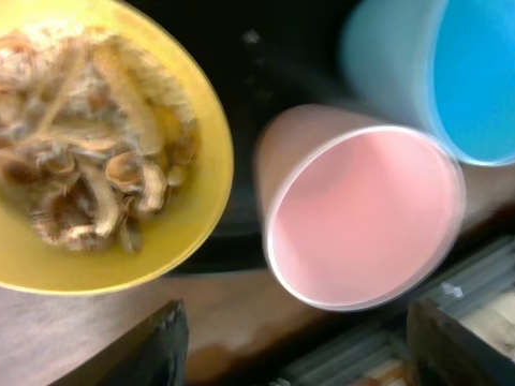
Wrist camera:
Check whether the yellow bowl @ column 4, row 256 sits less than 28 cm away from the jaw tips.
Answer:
yes
